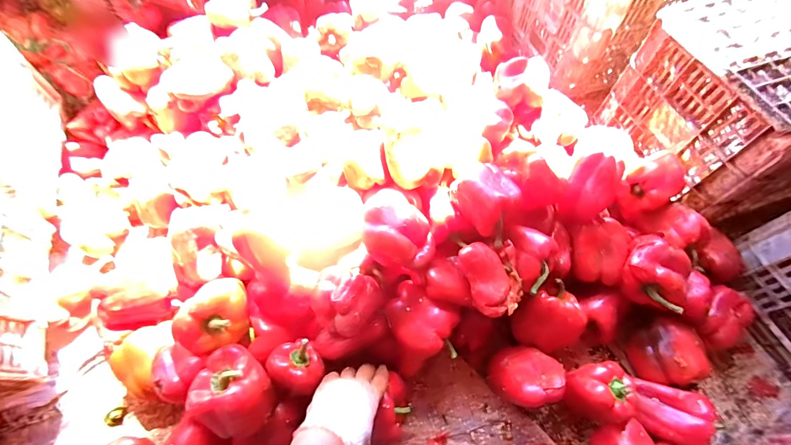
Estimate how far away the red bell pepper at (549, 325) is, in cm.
60.7
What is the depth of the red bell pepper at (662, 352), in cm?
61.9
